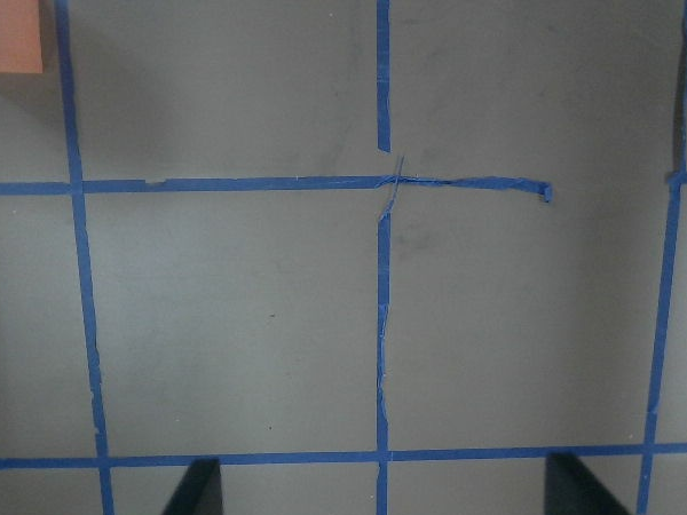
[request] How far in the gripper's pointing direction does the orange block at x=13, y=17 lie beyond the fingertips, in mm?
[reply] Measured along the approach axis, the fingertips are short of the orange block at x=13, y=17 by 227 mm.
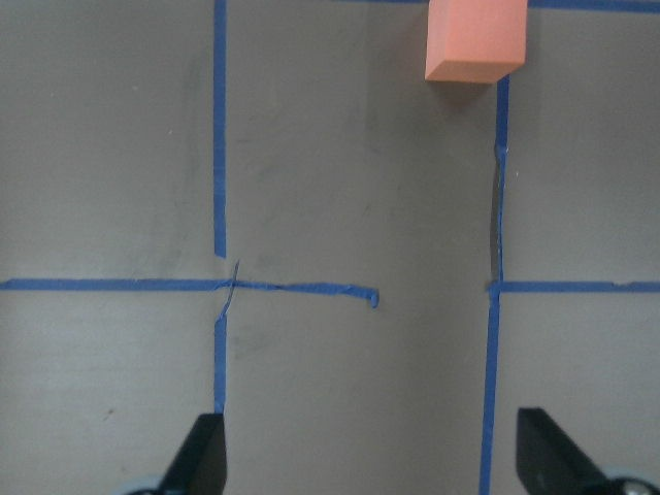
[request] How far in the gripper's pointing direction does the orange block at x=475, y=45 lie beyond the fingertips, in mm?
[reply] Measured along the approach axis, the fingertips are short of the orange block at x=475, y=45 by 202 mm.
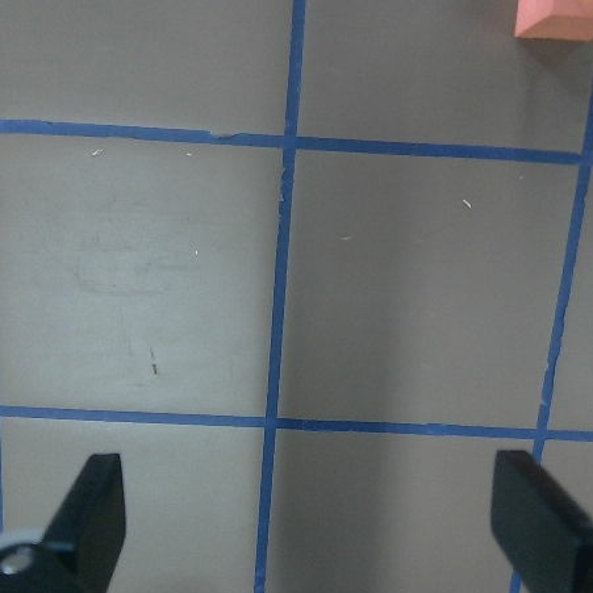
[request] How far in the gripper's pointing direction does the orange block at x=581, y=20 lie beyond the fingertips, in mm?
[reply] Measured along the approach axis, the fingertips are short of the orange block at x=581, y=20 by 309 mm.
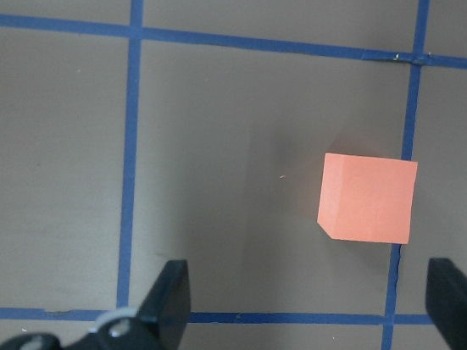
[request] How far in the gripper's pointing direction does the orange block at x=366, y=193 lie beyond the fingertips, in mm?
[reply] Measured along the approach axis, the fingertips are short of the orange block at x=366, y=193 by 140 mm.
